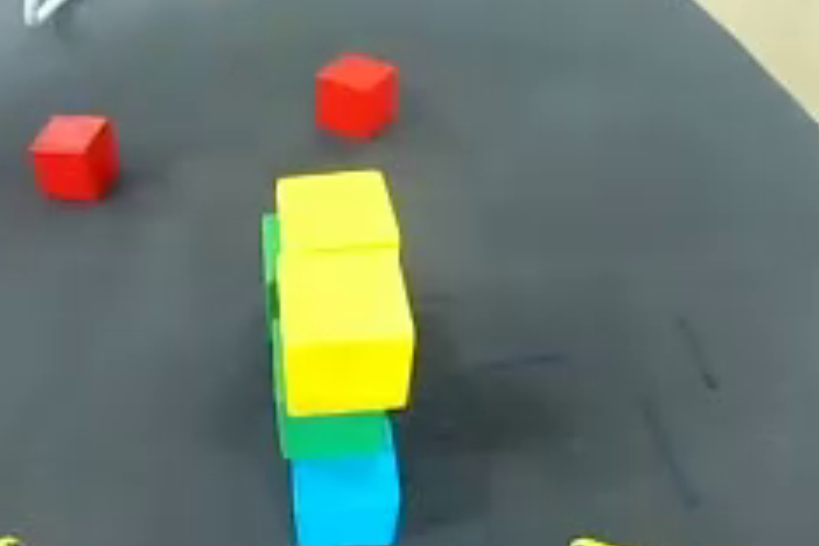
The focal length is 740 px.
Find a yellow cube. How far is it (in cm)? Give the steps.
Position in the image: (344, 302)
Opposite edges: (346, 253), (346, 411)
Span in pixels = 411 - 253 = 158 px
Physical span: about 3.8 cm
Distance = focal length * physical span / span in pixels = 740 * 3.8 / 158 = 17.8 cm
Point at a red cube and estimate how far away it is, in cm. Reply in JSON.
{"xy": [358, 92], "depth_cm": 35.3}
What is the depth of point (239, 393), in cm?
26.4
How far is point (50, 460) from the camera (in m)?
0.24
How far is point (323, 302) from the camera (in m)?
0.17
